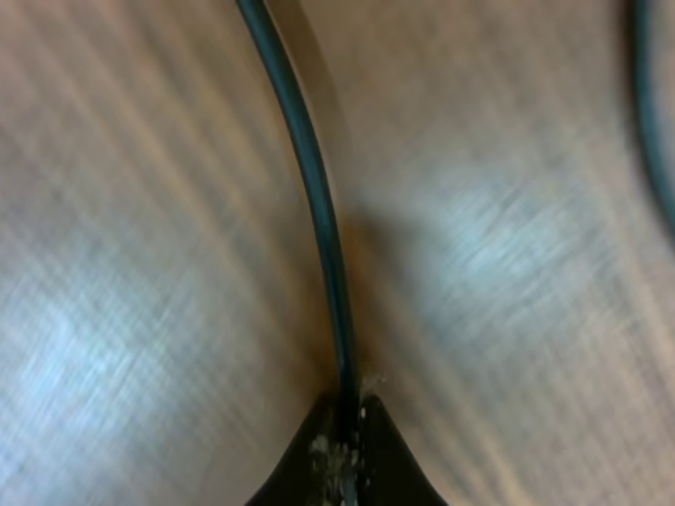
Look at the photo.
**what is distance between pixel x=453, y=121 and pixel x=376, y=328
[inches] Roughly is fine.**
Close to 2 in.

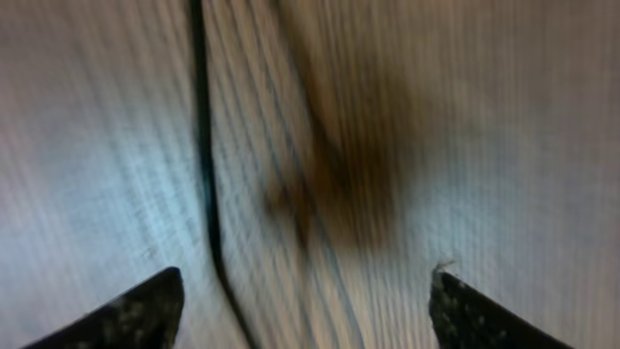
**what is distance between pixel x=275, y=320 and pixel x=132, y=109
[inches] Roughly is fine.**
Close to 4 in.

